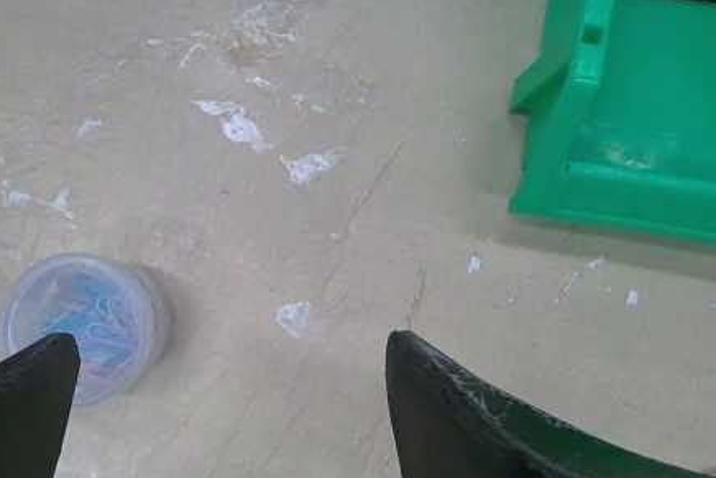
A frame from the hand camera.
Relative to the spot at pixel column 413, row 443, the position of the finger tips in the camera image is higher.
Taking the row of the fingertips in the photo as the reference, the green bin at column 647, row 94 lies above it.
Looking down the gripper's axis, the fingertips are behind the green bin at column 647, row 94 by 16.0 centimeters.
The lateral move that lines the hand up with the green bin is 18.4 centimeters to the right.
